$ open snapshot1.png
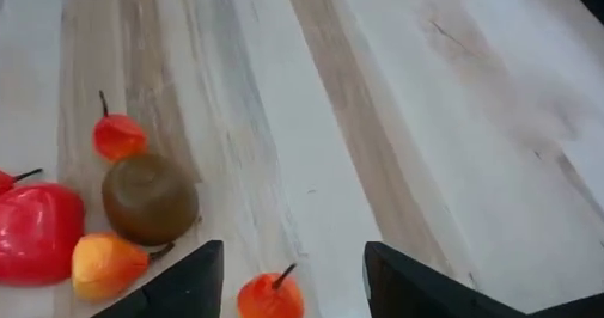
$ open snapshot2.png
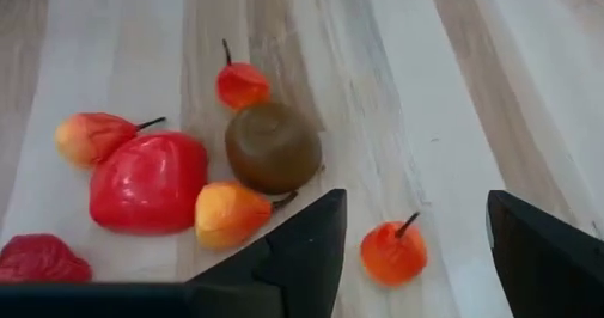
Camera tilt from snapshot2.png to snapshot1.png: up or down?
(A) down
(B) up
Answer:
(B) up
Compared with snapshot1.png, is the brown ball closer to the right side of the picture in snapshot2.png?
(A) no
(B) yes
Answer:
(B) yes
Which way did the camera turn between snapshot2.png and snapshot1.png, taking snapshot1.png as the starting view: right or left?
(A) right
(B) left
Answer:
(B) left
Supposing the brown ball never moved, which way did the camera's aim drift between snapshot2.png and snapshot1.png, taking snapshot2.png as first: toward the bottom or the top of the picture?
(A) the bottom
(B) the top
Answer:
(B) the top
